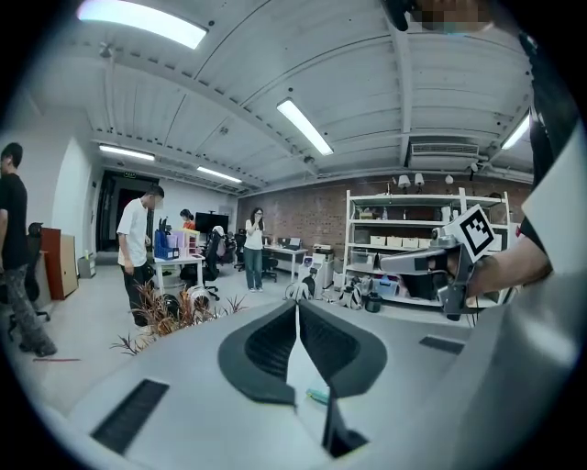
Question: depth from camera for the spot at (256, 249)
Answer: 241.3cm

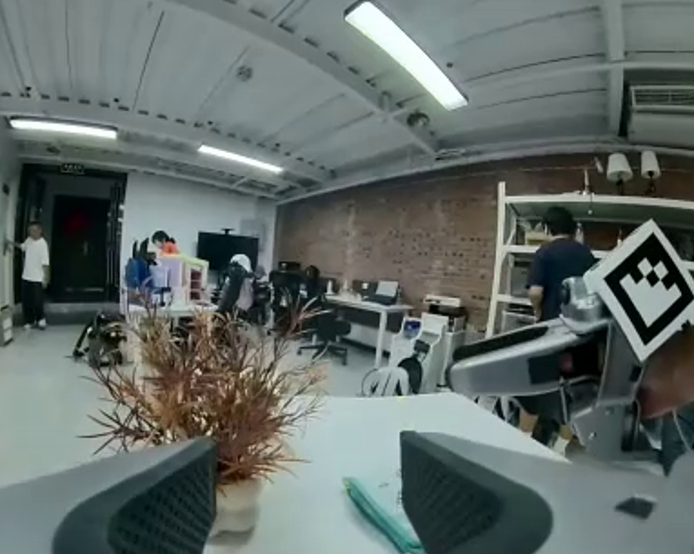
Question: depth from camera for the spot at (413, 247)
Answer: 356.5cm

